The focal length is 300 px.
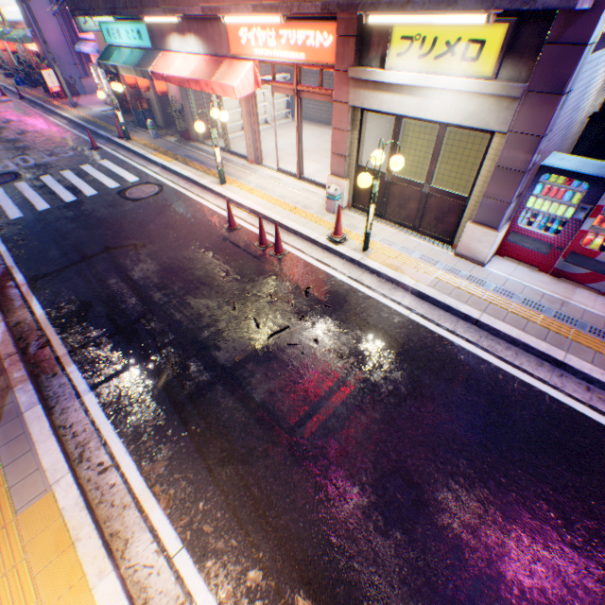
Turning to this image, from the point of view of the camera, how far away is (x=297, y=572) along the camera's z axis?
10.9 feet

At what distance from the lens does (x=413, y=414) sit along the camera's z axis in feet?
15.1

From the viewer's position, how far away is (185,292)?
6.70m

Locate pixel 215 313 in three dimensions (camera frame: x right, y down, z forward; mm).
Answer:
(-1796, 223, 6215)

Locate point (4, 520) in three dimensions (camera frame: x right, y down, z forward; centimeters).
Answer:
(-348, 254, 353)

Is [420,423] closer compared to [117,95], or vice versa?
[420,423]

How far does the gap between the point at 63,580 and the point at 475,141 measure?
11555mm

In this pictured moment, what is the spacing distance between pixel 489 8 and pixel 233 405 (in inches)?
263

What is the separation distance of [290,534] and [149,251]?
704 cm

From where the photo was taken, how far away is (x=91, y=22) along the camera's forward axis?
15.6m

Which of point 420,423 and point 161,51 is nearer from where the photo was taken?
point 420,423

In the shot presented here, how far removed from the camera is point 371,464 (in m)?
4.10

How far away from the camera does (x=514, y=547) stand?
3.45m

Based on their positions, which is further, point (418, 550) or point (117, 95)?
point (117, 95)

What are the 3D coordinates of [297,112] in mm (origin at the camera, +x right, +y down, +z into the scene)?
(-155, -5697, 9047)

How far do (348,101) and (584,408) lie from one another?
24.6 ft

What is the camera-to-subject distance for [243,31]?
8.22 metres

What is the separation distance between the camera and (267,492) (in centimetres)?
389

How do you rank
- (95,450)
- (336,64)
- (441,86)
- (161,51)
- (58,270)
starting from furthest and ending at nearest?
(161,51) → (58,270) → (336,64) → (441,86) → (95,450)

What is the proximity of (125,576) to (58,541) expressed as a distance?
86cm

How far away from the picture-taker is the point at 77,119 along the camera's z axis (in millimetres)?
17188

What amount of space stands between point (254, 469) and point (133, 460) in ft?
5.56

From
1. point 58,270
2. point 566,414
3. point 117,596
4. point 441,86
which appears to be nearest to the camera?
point 117,596
